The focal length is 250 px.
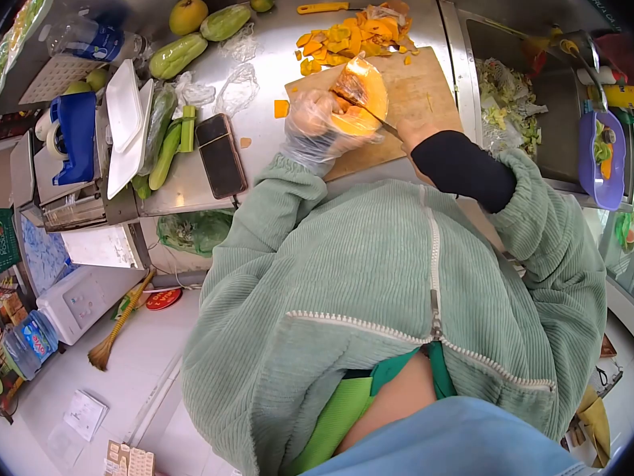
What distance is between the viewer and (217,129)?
52.2cm

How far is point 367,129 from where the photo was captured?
1.035 feet

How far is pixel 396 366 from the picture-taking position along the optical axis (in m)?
0.148

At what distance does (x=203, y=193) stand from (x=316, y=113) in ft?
1.001

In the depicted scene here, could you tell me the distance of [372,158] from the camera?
423 mm

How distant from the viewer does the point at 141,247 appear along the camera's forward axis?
53.1 cm

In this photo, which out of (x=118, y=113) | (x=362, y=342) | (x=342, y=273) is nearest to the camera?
(x=362, y=342)

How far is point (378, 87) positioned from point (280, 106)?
0.635 ft

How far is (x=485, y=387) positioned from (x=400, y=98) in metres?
0.441

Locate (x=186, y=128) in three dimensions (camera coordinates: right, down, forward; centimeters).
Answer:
(-26.0, -22.2, 40.9)

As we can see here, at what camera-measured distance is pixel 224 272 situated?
31.3 cm

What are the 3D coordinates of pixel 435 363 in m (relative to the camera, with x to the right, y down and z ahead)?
(0.090, 0.093, 0.152)

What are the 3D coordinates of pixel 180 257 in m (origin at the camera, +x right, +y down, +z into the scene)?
(-0.963, 0.140, 1.555)

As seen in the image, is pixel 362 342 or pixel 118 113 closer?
pixel 362 342

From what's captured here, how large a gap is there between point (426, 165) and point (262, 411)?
0.867ft

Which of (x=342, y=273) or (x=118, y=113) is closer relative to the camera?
(x=342, y=273)

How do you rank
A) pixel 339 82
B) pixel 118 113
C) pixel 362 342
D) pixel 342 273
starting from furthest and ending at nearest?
1. pixel 118 113
2. pixel 339 82
3. pixel 342 273
4. pixel 362 342

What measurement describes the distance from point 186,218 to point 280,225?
108.9 centimetres

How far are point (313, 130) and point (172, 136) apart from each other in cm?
31.6

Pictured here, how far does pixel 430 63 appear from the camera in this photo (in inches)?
13.48

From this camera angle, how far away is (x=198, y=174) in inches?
18.26

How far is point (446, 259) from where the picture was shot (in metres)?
0.213
